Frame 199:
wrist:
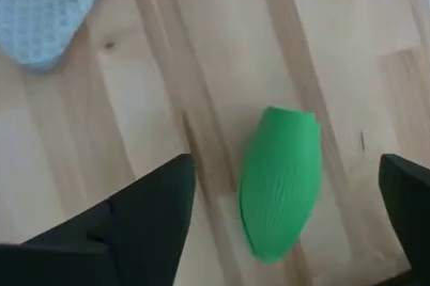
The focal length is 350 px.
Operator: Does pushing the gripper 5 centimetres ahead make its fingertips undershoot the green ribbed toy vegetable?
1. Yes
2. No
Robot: 1
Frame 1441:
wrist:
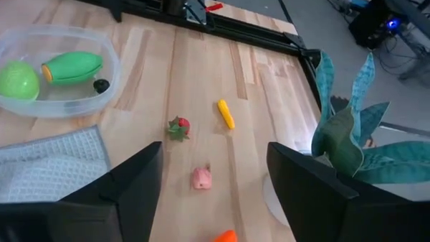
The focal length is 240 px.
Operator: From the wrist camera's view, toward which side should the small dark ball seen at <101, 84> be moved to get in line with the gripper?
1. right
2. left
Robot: 1
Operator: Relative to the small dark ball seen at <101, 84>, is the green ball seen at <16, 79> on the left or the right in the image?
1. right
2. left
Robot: 2
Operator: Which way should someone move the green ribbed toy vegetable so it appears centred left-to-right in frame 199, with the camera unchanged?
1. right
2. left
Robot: 2
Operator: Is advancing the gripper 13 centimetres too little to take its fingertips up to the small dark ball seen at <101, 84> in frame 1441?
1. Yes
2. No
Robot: 1
